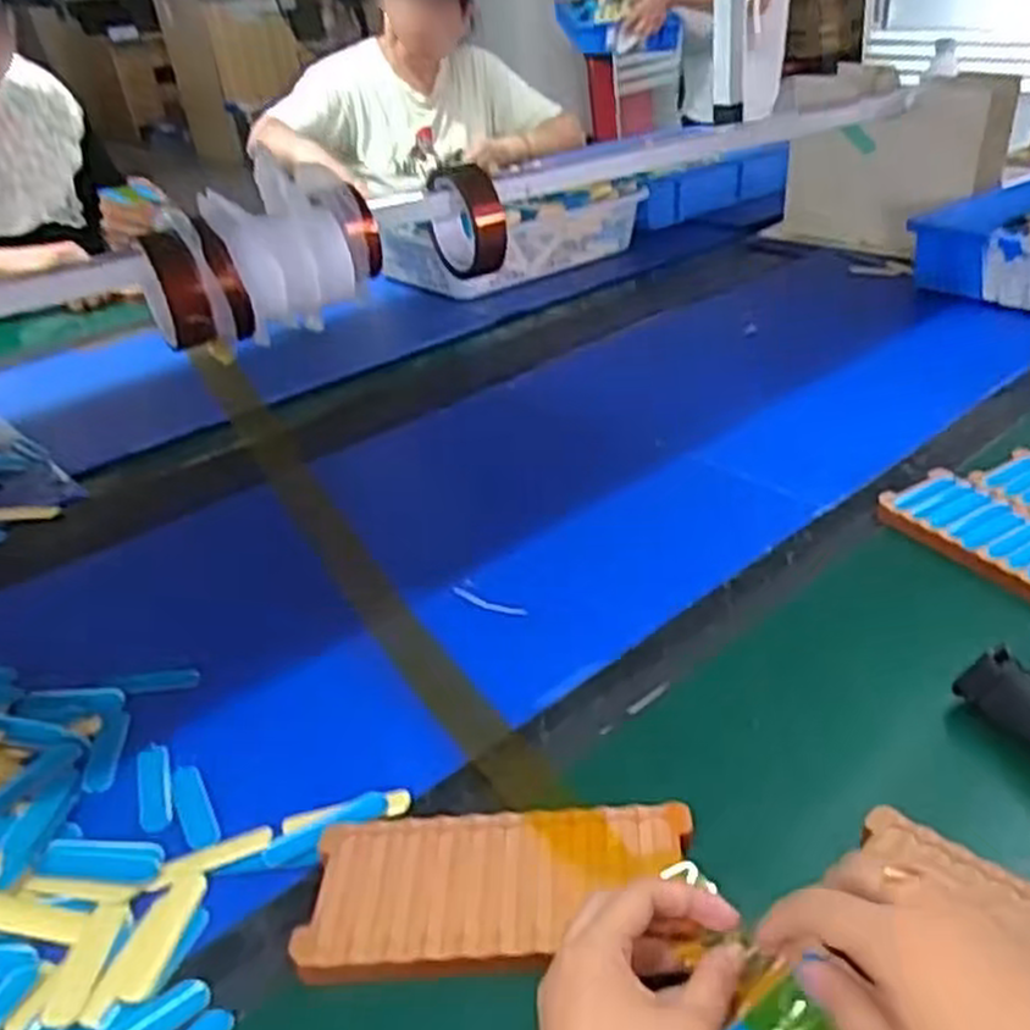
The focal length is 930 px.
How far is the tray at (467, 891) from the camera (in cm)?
42.7
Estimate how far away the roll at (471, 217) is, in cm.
87.9
